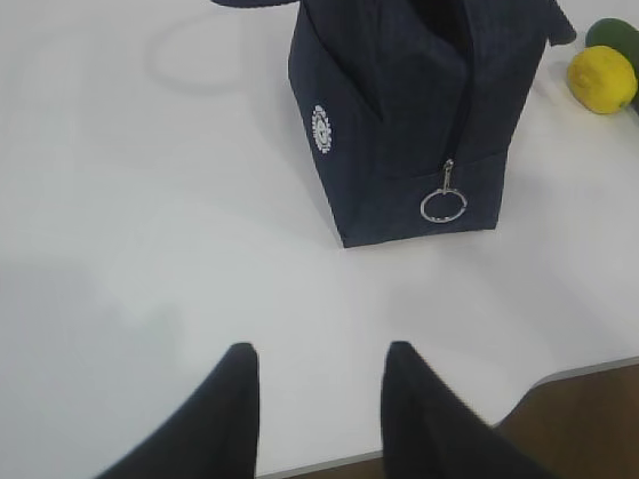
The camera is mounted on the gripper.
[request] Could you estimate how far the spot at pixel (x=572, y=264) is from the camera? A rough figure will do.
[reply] The spot at pixel (x=572, y=264) sits about 43 centimetres away.
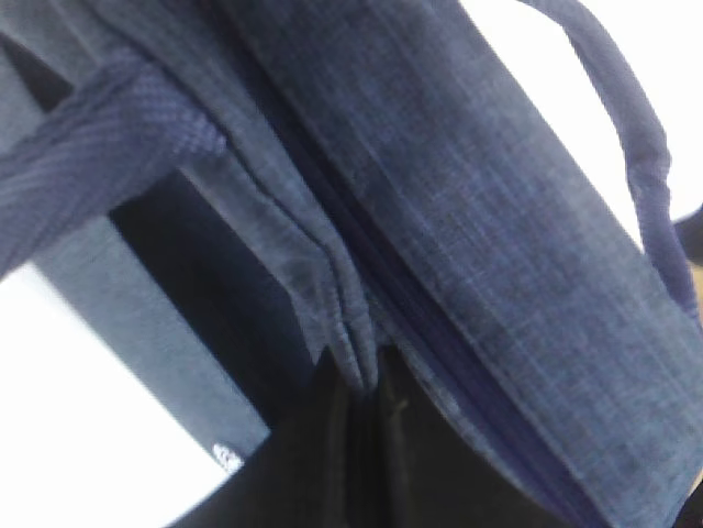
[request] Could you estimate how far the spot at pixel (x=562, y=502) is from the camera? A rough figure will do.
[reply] The spot at pixel (x=562, y=502) sits about 15 centimetres away.
